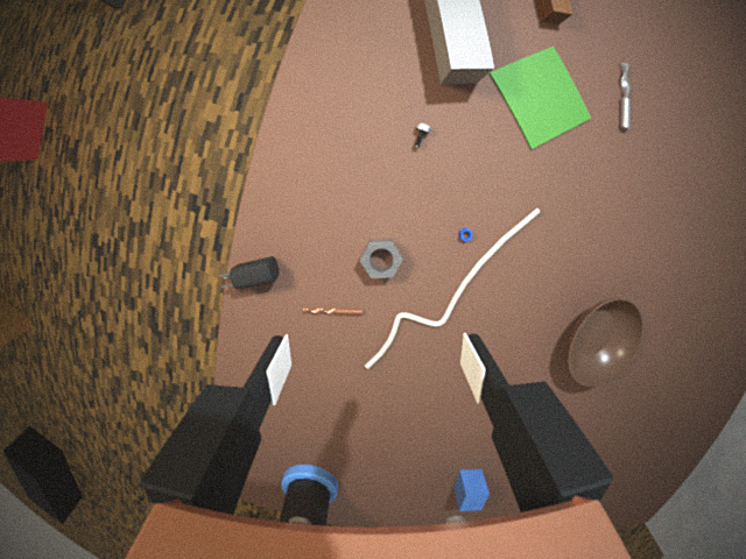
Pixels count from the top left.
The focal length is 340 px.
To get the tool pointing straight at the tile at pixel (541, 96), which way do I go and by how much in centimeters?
right 18.6 cm; up 19.2 cm
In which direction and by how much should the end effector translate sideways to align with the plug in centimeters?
left 12.8 cm
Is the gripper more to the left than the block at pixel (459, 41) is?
yes
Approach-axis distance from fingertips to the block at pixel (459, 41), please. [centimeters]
14.7 cm
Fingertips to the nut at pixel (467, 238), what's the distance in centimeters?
22.4 cm
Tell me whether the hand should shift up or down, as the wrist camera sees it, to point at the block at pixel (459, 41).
up
